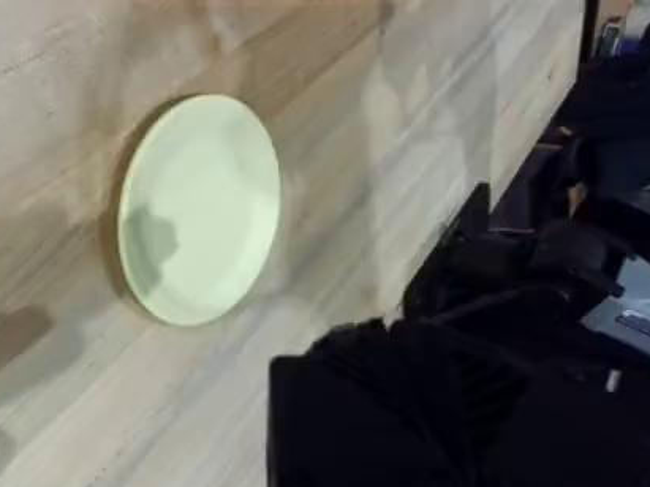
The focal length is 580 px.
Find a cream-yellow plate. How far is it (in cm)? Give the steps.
Pixel: (201, 188)
Endpoints: (199, 97), (199, 323)
Size in the image = 323 - 97 = 226 px
Physical size ≈ 11.6 cm
Distance from the camera = focal length · physical size / size in the image = 580 · 11.6 / 226 = 29.8 cm
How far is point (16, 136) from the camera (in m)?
0.21
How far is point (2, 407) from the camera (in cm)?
23.3
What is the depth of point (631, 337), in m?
0.51
